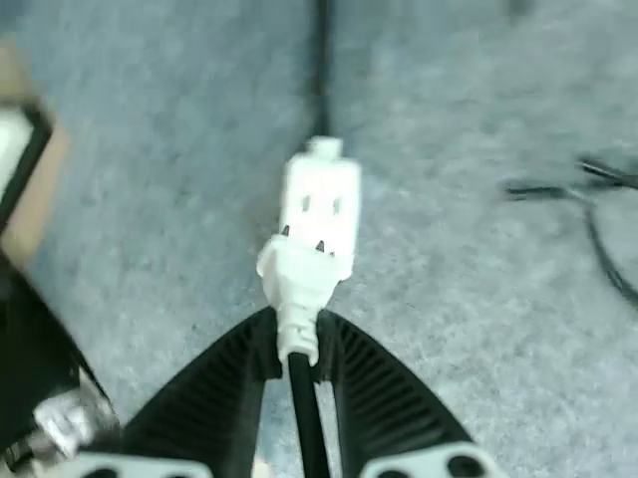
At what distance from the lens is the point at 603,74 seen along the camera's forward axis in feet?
0.598

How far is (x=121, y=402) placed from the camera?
21.2 cm

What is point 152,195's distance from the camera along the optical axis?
0.607 ft

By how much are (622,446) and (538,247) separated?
0.425 feet

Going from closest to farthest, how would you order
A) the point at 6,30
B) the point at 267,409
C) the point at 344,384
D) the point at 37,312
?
the point at 344,384
the point at 6,30
the point at 37,312
the point at 267,409

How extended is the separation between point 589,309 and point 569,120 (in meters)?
0.089

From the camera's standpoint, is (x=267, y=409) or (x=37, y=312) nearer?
(x=37, y=312)

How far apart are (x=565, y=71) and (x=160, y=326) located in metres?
0.202

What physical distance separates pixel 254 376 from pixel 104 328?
12.6 centimetres

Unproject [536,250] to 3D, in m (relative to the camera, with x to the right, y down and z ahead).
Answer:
(0.093, 0.005, 0.203)

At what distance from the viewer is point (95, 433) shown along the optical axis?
0.688ft

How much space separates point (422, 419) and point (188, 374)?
0.050 metres

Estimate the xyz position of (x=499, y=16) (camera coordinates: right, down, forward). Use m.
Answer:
(0.066, -0.086, 0.174)

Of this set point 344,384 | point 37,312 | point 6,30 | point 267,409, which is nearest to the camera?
point 344,384

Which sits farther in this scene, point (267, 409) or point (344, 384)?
point (267, 409)

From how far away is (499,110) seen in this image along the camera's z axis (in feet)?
0.604

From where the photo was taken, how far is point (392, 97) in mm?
180

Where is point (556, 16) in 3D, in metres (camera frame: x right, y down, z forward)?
(0.088, -0.087, 0.175)

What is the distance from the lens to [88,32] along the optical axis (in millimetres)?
167

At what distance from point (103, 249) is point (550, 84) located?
19.7cm

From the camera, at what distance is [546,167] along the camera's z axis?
0.629 ft

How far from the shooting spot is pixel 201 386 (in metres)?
0.095

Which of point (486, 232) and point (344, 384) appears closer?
point (344, 384)
